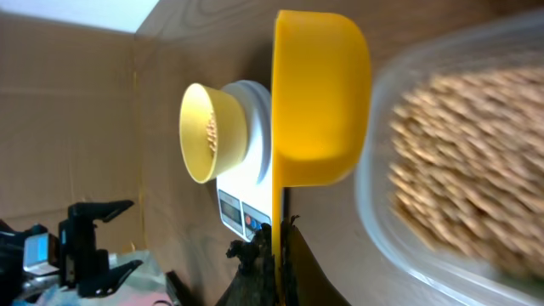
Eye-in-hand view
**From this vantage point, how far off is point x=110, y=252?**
100.8 cm, roughly.

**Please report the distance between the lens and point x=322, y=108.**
It's about 8.8 cm away.

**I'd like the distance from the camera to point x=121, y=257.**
It's roughly 103.2 cm from the lens.

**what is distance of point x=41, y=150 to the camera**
Close to 86.8 cm.

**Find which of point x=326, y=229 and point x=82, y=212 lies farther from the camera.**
That's point x=82, y=212.

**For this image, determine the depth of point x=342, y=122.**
The camera is 9.0 cm from point x=342, y=122.

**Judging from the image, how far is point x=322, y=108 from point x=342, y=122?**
I'd say 0.8 cm.

